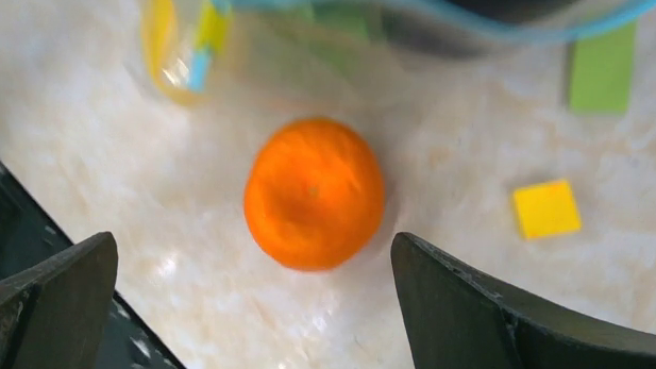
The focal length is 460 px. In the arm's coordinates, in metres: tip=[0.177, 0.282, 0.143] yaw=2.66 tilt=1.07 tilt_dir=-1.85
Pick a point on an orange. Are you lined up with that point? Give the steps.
Orange: at (314, 193)
Where the gripper would land if it went straight down: (321, 246)
Offset right in the picture ~ -0.003 m
Offset up in the picture ~ 0.028 m
Picture right, in the arm's axes = (cos(yaw), sin(yaw)) = (cos(2.66), sin(2.66)) = (-0.886, 0.463)
Picture up, in the arm's axes = (-sin(yaw), cos(yaw)) = (-0.463, -0.886)
Move = offset right * picture right + offset up * picture up = -0.003 * (-0.886, 0.463) + 0.028 * (-0.463, -0.886) = (-0.010, -0.026) m
Target = tip + move = (0.177, 0.282) + (-0.010, -0.026) = (0.167, 0.256) m
Distance to move = sqrt((-0.010)**2 + (-0.026)**2) = 0.028 m
Lined up (within 0.02 m)? 0.028 >= 0.02, so no
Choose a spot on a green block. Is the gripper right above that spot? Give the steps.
Green block: at (602, 52)
Where the gripper would land if it went straight down: (321, 246)
Offset right in the picture ~ 0.142 m
Offset up in the picture ~ 0.097 m
Picture right, in the arm's axes = (cos(yaw), sin(yaw)) = (cos(2.66), sin(2.66)) = (-0.886, 0.463)
Picture up, in the arm's axes = (-sin(yaw), cos(yaw)) = (-0.463, -0.886)
Move = offset right * picture right + offset up * picture up = 0.142 * (-0.886, 0.463) + 0.097 * (-0.463, -0.886) = (-0.171, -0.020) m
Target = tip + move = (0.177, 0.282) + (-0.171, -0.020) = (0.006, 0.262) m
Distance to move = sqrt((-0.171)**2 + (-0.020)**2) = 0.172 m
Lined up (within 0.02 m)? 0.172 >= 0.02, so no
